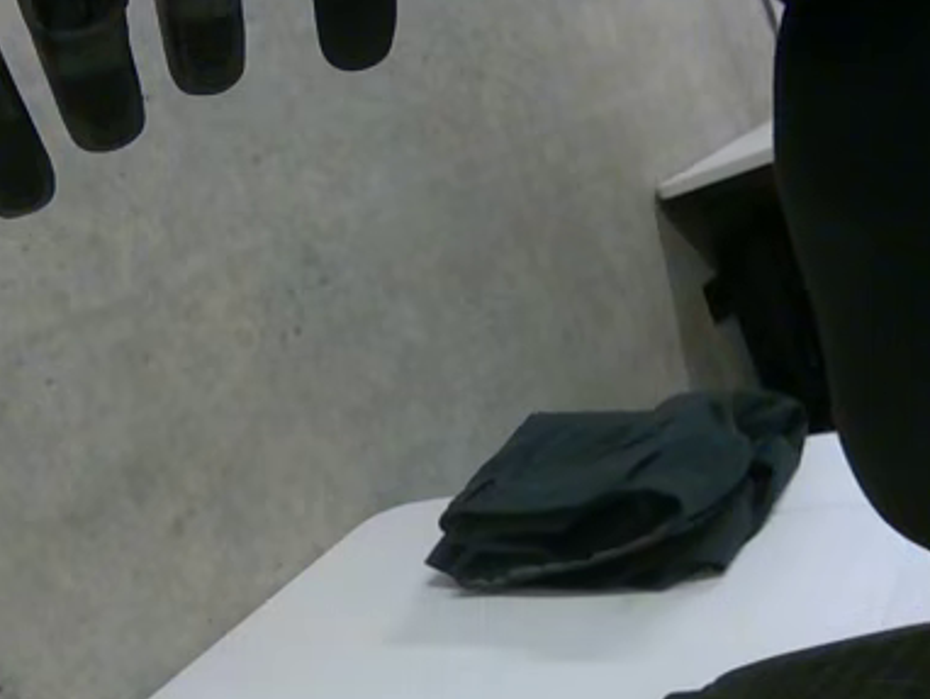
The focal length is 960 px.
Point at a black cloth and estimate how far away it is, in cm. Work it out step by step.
Location: (626, 495)
Edge pixels: (447, 507), (790, 482)
Apparent size = √((790 − 447)² + (507 − 482)²) = 344 px
Physical size ≈ 23.3 cm
Depth = focal length × physical size ÷ apparent size = 960 × 23.3 ÷ 344 = 65.0 cm
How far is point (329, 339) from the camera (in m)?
1.01
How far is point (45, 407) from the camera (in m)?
0.75
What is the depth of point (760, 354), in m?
1.98
